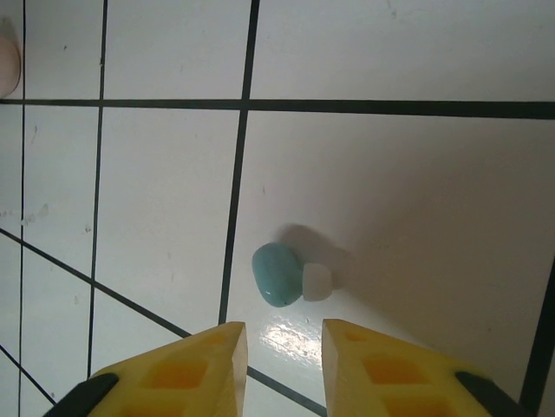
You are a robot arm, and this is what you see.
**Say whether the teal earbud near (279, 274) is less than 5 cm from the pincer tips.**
Yes

